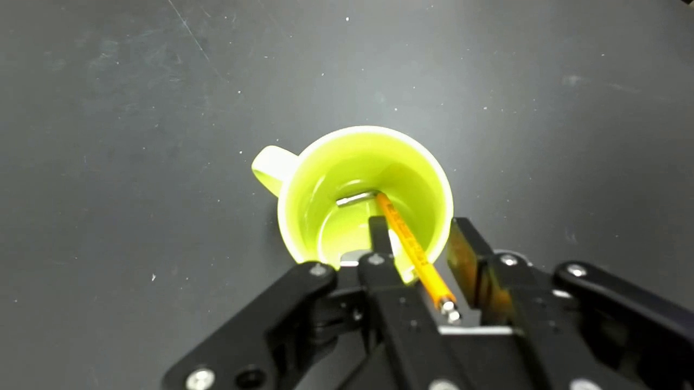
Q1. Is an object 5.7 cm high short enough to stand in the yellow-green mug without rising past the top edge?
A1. Yes.

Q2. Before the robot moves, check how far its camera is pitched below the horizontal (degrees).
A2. 71°.

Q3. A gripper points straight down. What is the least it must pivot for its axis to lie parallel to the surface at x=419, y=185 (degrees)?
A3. 3°.

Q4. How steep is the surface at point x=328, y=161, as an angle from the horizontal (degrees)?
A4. 87°.

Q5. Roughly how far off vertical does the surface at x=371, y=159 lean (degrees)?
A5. 1°.

